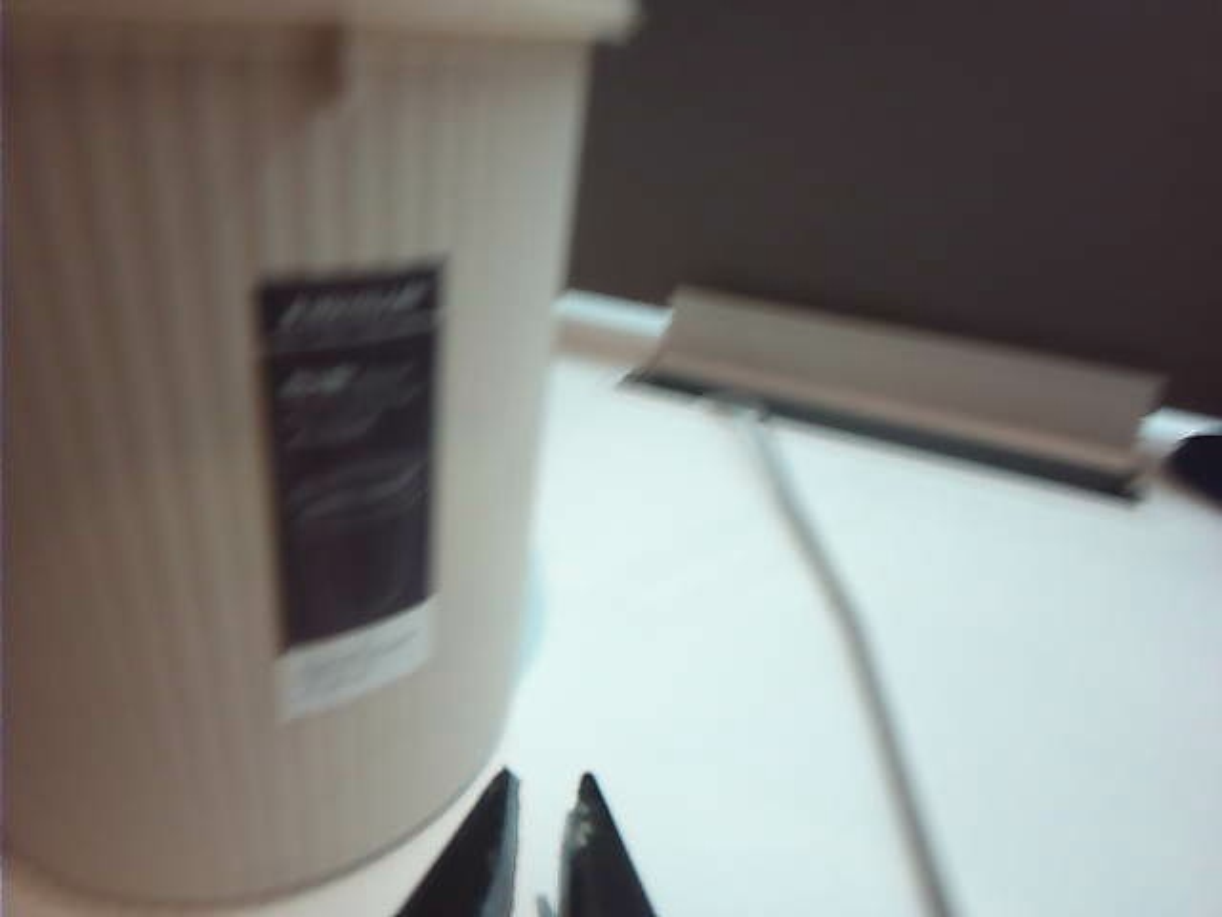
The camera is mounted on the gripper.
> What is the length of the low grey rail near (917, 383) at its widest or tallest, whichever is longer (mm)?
Roughly 369 mm at its longest.
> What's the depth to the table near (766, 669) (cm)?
About 38.3 cm.
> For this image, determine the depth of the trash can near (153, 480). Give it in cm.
19.4 cm or so.
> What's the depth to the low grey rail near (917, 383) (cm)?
About 67.7 cm.
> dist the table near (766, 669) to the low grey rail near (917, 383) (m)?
It's about 0.370 m.
